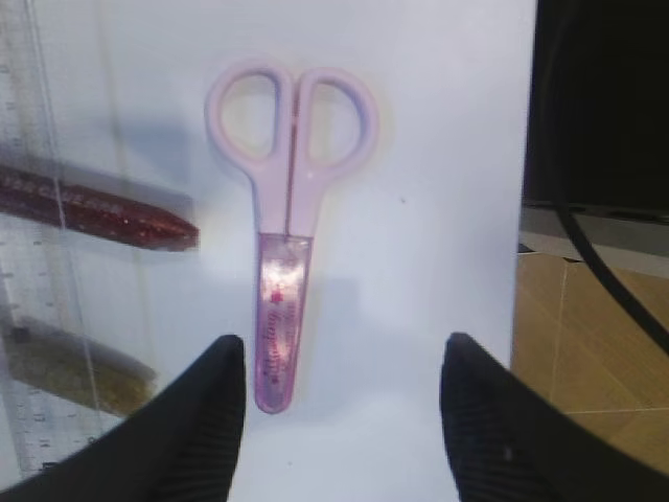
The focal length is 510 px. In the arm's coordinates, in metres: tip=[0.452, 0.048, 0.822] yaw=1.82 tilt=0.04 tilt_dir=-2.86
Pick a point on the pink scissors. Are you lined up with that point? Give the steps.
Pink scissors: at (285, 273)
Where the gripper would land: (342, 268)
Error right in the picture: about -0.019 m
Error up in the picture: about 0.001 m
Picture right, in the arm's axes = (cos(yaw), sin(yaw)) = (cos(1.82), sin(1.82)) = (-0.247, 0.969)
Picture up, in the arm's axes = (-sin(yaw), cos(yaw)) = (-0.969, -0.247)
Move = error right * picture right + error up * picture up = -0.019 * (-0.247, 0.969) + 0.001 * (-0.969, -0.247) = (0.004, -0.019) m
Target = tip + move = (0.452, 0.048) + (0.004, -0.019) = (0.456, 0.029) m
Length of the move = sqrt(0.004^2 + (-0.019)^2) = 0.019 m
Lined up (within 0.02 m)? 0.019 < 0.02, so yes
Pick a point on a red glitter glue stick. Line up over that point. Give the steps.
Red glitter glue stick: at (100, 205)
Where the gripper would land: (342, 268)
Error right in the picture: about -0.074 m
Error up in the picture: about 0.026 m
Picture right, in the arm's axes = (cos(yaw), sin(yaw)) = (cos(1.82), sin(1.82)) = (-0.247, 0.969)
Picture up, in the arm's axes = (-sin(yaw), cos(yaw)) = (-0.969, -0.247)
Move = error right * picture right + error up * picture up = -0.074 * (-0.247, 0.969) + 0.026 * (-0.969, -0.247) = (-0.007, -0.078) m
Target = tip + move = (0.452, 0.048) + (-0.007, -0.078) = (0.445, -0.030) m
Length of the move = sqrt((-0.007)^2 + (-0.078)^2) = 0.078 m
Lined up before moving (within 0.02 m)? 0.078 >= 0.02, so no
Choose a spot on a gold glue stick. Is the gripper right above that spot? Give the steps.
Gold glue stick: at (73, 366)
Where the gripper would land: (342, 268)
Error right in the picture: about -0.090 m
Error up in the picture: about -0.030 m
Picture right, in the arm's axes = (cos(yaw), sin(yaw)) = (cos(1.82), sin(1.82)) = (-0.247, 0.969)
Picture up, in the arm's axes = (-sin(yaw), cos(yaw)) = (-0.969, -0.247)
Move = error right * picture right + error up * picture up = -0.090 * (-0.247, 0.969) + (-0.030) * (-0.969, -0.247) = (0.051, -0.080) m
Target = tip + move = (0.452, 0.048) + (0.051, -0.080) = (0.503, -0.032) m
Length of the move = sqrt(0.051^2 + (-0.080)^2) = 0.095 m
Lined up (within 0.02 m)? 0.095 >= 0.02, so no
